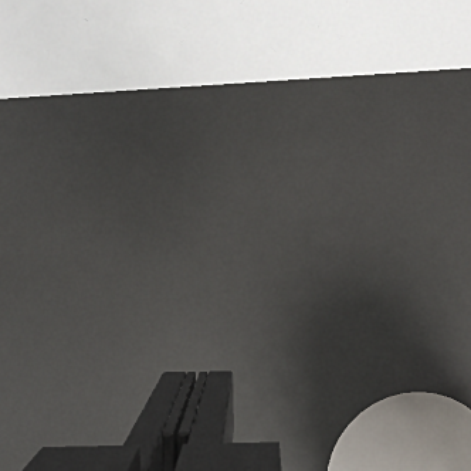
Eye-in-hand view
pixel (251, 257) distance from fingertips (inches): 3.8
